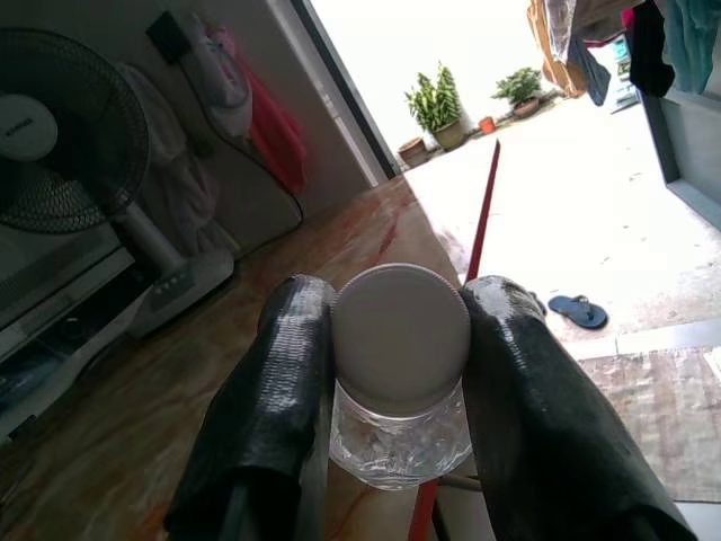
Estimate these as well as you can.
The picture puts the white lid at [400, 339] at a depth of 9 centimetres.
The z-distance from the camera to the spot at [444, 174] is 75 centimetres.
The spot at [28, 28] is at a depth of 76 centimetres.
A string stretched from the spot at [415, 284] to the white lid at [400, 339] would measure 1 centimetre.
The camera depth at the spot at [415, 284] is 9 centimetres.
